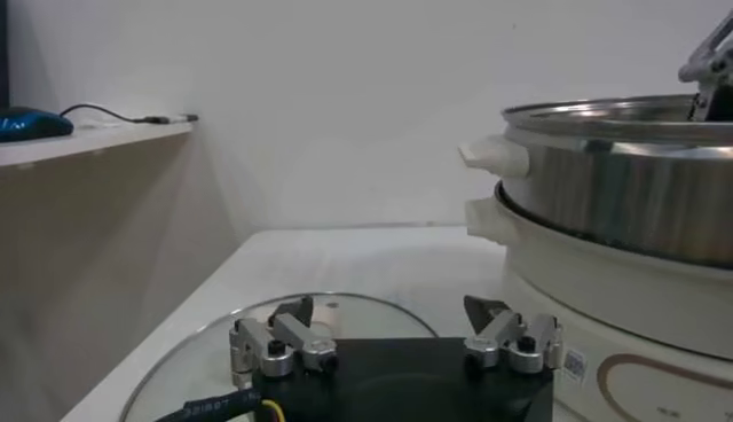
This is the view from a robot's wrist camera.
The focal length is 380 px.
The image puts the steamer at column 619, row 195 at a depth of 8.5 in.
The image puts the surface at column 214, row 259 at a depth of 30.6 in.
The image puts the surface at column 509, row 153 at a depth of 11.0 in.
The image puts the surface at column 665, row 356 at a depth of 8.6 in.
The image puts the surface at column 317, row 54 at a depth of 24.8 in.
The image puts the surface at column 286, row 188 at a depth of 28.0 in.
The camera is separated from the surface at column 498, row 219 by 12.3 in.
The surface at column 668, row 156 is at a depth of 7.6 in.
